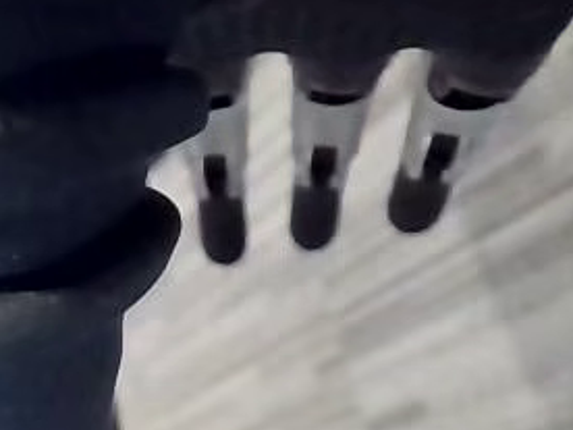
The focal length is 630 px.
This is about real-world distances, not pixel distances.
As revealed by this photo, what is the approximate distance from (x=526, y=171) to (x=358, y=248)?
223 mm

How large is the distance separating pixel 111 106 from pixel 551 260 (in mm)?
619

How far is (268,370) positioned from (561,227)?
44.6 centimetres

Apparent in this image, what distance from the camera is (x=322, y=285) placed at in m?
0.827

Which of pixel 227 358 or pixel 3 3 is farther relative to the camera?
pixel 227 358

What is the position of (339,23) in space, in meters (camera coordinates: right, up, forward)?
(0.007, 0.026, 0.091)

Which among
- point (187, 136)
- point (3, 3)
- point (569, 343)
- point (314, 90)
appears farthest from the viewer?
point (569, 343)

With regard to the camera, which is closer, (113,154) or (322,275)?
(113,154)

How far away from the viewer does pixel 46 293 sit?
5.8 cm

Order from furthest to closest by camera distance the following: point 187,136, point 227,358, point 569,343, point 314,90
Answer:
point 227,358 → point 569,343 → point 314,90 → point 187,136

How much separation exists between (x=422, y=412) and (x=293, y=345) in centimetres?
22.1

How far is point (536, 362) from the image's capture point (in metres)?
0.603

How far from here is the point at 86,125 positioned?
2.17 inches

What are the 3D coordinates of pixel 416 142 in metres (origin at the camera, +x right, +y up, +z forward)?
(0.030, 0.016, 0.150)

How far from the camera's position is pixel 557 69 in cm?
64.4

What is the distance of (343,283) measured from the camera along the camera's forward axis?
799 millimetres

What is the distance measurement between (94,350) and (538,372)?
0.612m

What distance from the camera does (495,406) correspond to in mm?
624

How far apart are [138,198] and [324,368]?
76.4cm

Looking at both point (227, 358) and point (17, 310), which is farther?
point (227, 358)

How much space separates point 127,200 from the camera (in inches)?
2.55

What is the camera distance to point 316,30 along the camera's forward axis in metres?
0.093

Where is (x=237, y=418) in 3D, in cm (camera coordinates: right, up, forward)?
(-7.4, -31.0, 91.3)
